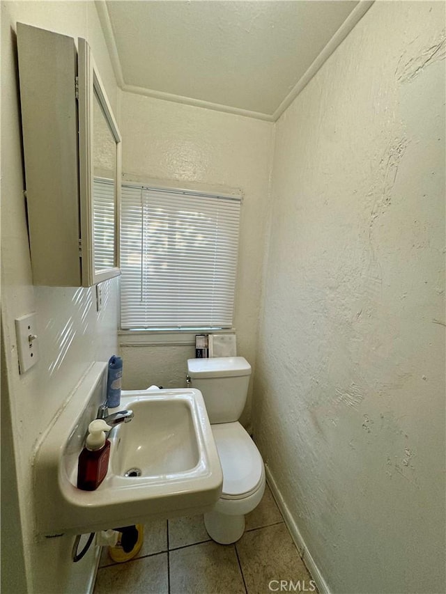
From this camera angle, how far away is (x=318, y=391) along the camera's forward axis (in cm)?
107

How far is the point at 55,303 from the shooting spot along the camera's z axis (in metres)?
0.63

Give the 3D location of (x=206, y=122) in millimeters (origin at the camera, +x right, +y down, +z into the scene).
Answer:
(-106, -1132, 1479)

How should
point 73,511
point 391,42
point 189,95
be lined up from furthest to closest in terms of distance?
point 189,95 > point 391,42 > point 73,511

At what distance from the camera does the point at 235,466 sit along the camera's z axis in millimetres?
1198

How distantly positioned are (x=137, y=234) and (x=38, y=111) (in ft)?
3.28

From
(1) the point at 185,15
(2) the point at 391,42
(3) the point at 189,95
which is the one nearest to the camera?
(2) the point at 391,42

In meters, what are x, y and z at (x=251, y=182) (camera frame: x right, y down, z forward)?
(0.20, -0.80, 1.61)

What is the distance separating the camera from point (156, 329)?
1.61 m

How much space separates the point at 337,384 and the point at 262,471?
0.63 metres

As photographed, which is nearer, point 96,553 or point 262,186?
point 96,553

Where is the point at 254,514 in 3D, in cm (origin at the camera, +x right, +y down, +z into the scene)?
(19, 128, 134)

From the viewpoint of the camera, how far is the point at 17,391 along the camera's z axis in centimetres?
48

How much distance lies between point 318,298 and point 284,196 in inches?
28.8

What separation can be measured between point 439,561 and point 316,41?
1881mm

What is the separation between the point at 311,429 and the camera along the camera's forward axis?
111 cm

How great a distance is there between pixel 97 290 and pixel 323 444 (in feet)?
4.02

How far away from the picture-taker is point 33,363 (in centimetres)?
52

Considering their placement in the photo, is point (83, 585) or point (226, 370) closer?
point (83, 585)

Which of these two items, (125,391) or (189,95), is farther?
(189,95)

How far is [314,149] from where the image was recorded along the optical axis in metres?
1.17

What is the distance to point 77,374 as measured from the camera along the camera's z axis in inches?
31.8

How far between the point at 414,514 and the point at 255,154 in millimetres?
1887
